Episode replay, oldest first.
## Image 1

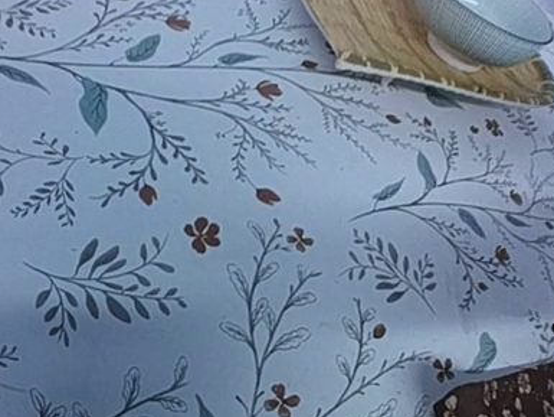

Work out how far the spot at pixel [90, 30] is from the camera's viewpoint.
Depth: 264 millimeters.
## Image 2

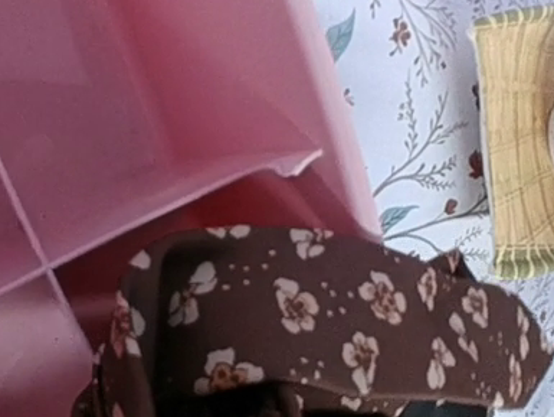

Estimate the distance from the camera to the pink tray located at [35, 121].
About 140 millimeters.
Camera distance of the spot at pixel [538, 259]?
Maybe 253 millimeters.
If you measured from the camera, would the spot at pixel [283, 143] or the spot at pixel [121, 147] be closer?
the spot at pixel [283, 143]
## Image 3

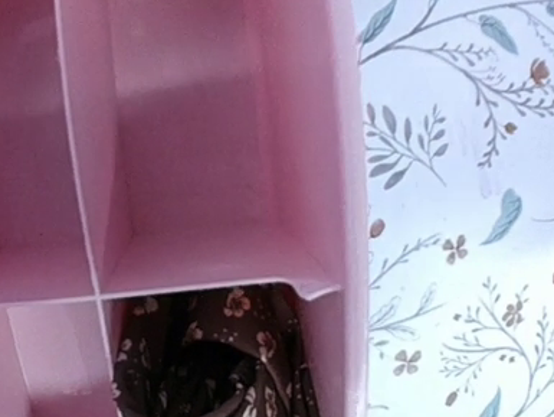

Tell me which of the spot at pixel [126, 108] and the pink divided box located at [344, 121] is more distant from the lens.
the spot at pixel [126, 108]
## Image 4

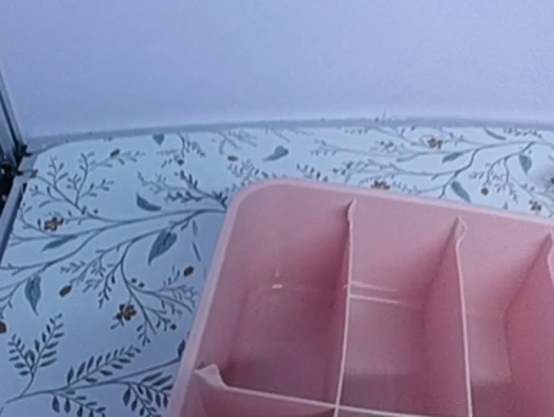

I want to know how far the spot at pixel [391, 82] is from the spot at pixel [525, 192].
165 millimeters
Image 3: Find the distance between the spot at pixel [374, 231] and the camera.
It's about 196 millimeters away.
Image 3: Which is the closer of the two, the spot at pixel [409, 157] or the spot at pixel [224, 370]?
That's the spot at pixel [224, 370].
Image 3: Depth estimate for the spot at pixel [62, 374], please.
Depth: 185 millimeters.
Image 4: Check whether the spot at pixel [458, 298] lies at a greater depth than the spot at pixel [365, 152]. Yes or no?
No
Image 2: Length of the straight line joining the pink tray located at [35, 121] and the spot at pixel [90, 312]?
It's about 66 millimeters.
